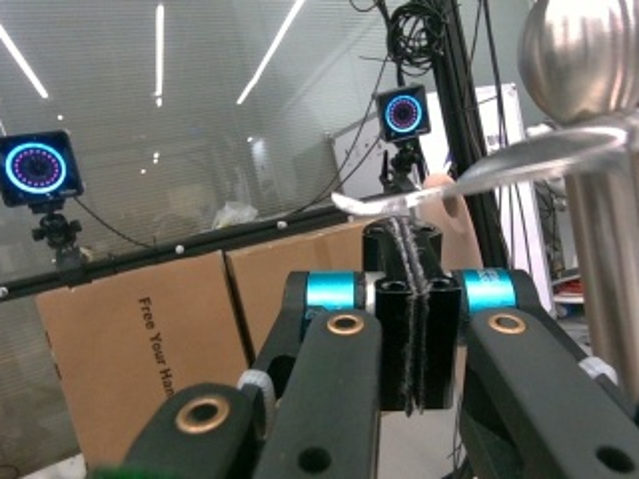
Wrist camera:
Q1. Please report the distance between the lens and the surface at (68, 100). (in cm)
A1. Roughly 247.0 cm.

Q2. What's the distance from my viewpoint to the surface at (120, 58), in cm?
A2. That's 254.0 cm.

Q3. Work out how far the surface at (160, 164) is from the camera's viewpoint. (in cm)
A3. The depth is 263.5 cm.

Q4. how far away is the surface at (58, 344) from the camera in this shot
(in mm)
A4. Roughly 1574 mm.

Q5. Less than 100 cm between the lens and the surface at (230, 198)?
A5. No.

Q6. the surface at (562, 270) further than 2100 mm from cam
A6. Yes.

